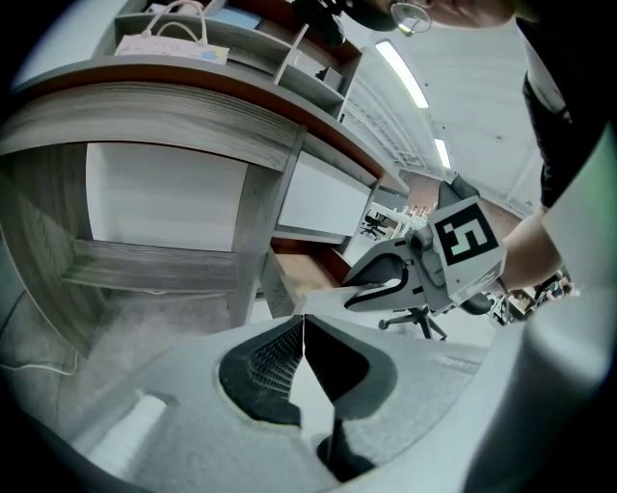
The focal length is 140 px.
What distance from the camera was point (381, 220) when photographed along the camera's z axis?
3142mm

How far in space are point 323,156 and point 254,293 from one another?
0.298 meters

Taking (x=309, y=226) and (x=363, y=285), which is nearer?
(x=363, y=285)

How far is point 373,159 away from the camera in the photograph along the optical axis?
21.0 cm

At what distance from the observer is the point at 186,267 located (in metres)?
0.400

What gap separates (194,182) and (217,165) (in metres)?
0.089

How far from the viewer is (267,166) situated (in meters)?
0.185

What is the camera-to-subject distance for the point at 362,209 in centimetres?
32.2

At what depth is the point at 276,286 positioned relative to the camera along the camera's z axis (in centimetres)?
22.8

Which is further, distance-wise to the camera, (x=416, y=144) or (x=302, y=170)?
(x=416, y=144)

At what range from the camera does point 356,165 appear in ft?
0.837

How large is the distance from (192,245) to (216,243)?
0.089 meters

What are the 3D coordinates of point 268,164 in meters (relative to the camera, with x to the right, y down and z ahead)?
(-0.050, -0.110, 0.184)

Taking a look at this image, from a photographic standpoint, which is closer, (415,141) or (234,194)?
(234,194)

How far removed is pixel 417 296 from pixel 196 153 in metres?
0.567

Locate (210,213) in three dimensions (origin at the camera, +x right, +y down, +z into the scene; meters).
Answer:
(-0.315, -0.101, 0.433)

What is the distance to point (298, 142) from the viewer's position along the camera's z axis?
0.608ft
